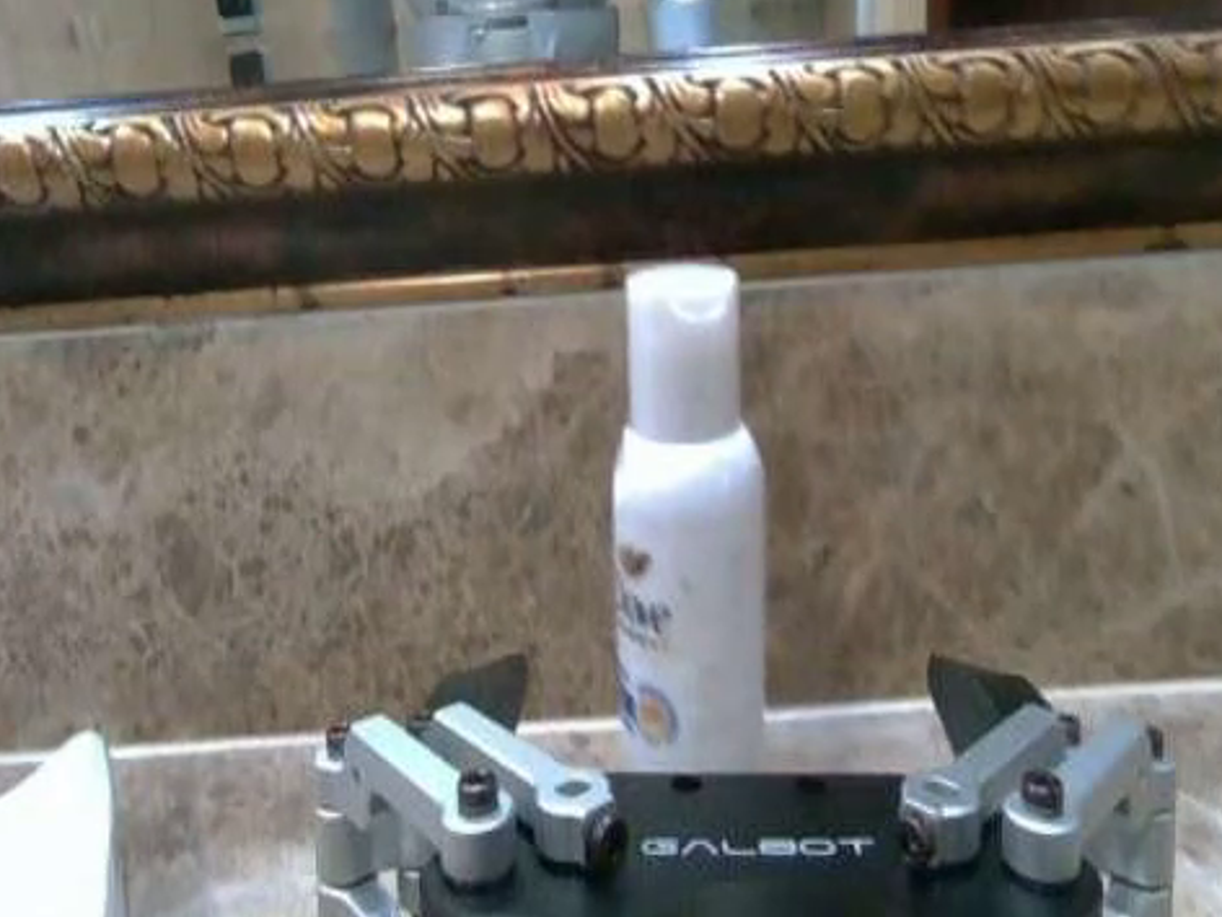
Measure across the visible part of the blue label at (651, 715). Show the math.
Physical size ≈ 1.6 cm
Edges: (622, 700), (679, 729)
Apparent size = √((679 − 622)² + (729 − 700)²) = 64 px
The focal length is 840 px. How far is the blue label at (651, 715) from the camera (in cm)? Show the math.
Depth = focal length × physical size ÷ apparent size = 840 × 1.6 ÷ 64 = 21.0 cm
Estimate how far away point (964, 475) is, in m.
0.294
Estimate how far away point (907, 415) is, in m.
0.293
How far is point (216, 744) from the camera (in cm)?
31.9
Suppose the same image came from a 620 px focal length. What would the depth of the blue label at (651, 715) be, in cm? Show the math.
Depth = focal length × physical size ÷ apparent size = 620 × 1.6 ÷ 64 = 15.5 cm
